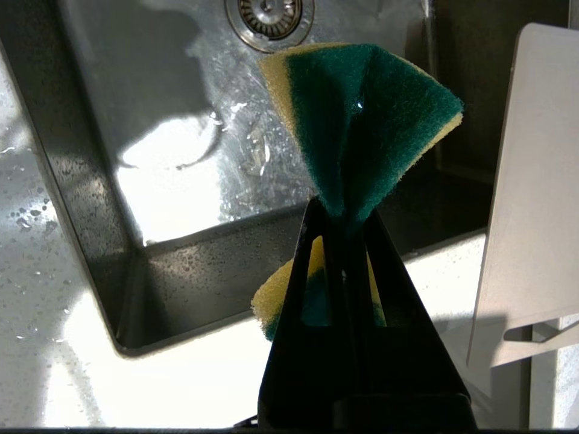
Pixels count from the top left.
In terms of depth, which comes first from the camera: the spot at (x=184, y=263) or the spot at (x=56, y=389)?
That would be the spot at (x=56, y=389).
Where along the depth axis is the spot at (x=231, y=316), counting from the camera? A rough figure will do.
Approximately 0.34 m.
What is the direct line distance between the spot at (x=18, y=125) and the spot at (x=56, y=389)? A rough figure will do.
Around 0.19 m.
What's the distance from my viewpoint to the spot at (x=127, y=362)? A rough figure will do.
Approximately 0.30 m.
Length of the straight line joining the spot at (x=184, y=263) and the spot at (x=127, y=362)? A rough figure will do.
Best guess: 0.17 m.
